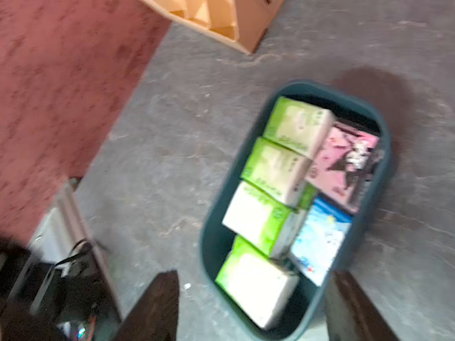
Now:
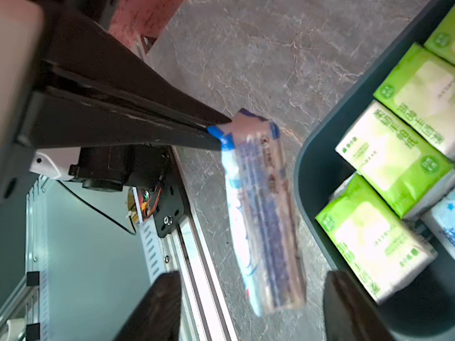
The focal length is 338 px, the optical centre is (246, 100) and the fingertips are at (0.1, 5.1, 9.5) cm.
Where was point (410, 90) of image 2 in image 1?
[260, 167]
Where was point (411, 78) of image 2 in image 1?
[259, 159]
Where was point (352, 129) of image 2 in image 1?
[231, 204]
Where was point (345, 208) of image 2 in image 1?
[233, 263]
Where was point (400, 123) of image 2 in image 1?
[258, 191]
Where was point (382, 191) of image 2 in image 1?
[254, 242]
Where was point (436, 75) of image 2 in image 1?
[271, 154]
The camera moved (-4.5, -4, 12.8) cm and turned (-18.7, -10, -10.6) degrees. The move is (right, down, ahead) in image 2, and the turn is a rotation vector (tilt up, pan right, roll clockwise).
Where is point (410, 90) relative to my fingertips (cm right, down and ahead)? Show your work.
Match in image 1: (260, 167)
Lens distortion: small
With the camera's turn undone = (260, 167) rotated by (18.7, 10, 10.6) degrees = (317, 63)
Disparity in x = 317 - 410 = -93 px
Pixels from centre = 317 - 246 = 71 px
Depth = (focal length * move right - pixels from centre * move ahead) / disparity = (338 * (-4.5) - 71 * 12.8) / (-93) = (-1521 - 908.8) / (-93) = -2429.8 / (-93) = 26.1 cm
Right of the camera = (x - centre x) * depth / focal length = (410 - 246) * 26.1 / 338 = 12.7 cm
Down from the camera = (y - centre y) * depth / focal length = (90 - 100) * 26.1 / 338 = -0.8 cm
Offset = (right, down, depth) - fingertips = (12.7, -0.8, 26.1) - (0.1, 5.1, 9.5) = (12.6, -5.9, 16.6) cm
Between the fingers? no
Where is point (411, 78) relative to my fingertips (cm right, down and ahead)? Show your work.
Match in image 1: (259, 159)
Lens distortion: small
With the camera's turn undone = (259, 159) rotated by (18.7, 10, 10.6) degrees = (318, 55)
Disparity in x = 318 - 411 = -93 px
Pixels from centre = 318 - 246 = 72 px
Depth = (focal length * move right - pixels from centre * move ahead) / disparity = (338 * (-4.5) - 72 * 12.8) / (-93) = (-1521 - 921.6) / (-93) = -2442.6 / (-93) = 26.3 cm
Right of the camera = (x - centre x) * depth / focal length = (411 - 246) * 26.3 / 338 = 12.8 cm
Down from the camera = (y - centre y) * depth / focal length = (78 - 100) * 26.3 / 338 = -1.7 cm
Offset = (right, down, depth) - fingertips = (12.8, -1.7, 26.3) - (0.1, 5.1, 9.5) = (12.7, -6.8, 16.8) cm
Between the fingers? no
